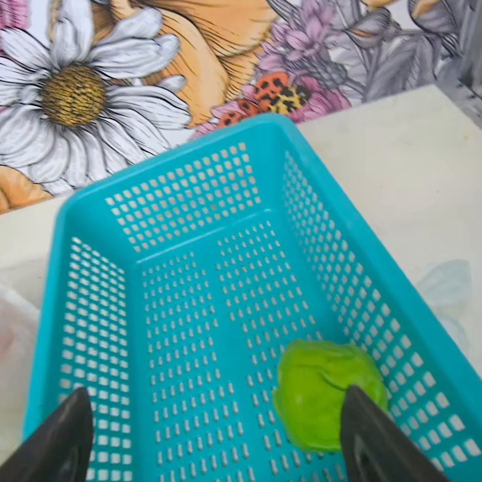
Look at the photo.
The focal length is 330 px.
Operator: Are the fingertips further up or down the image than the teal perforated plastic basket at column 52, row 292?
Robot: In the image, the fingertips appear further down.
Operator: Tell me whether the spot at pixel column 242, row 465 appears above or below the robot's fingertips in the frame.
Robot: In the frame, the spot at pixel column 242, row 465 is below the robot's fingertips.
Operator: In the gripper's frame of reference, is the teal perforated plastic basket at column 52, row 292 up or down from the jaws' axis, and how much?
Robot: For the arm to point straight at the teal perforated plastic basket at column 52, row 292, its up/down shift in the gripper's frame is 9.4 centimetres down.
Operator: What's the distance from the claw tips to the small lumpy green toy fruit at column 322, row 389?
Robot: Around 14.8 centimetres to the small lumpy green toy fruit at column 322, row 389.
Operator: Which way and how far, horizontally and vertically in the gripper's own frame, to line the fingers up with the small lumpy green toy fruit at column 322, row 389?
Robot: To center the small lumpy green toy fruit at column 322, row 389 on the tool axis, the gripper moves 6.8 centimetres right and 10.3 centimetres down.
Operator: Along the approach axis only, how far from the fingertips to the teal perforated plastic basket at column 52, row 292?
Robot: 16.0 centimetres more.
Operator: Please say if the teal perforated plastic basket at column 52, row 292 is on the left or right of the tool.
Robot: Left, judging by the image.
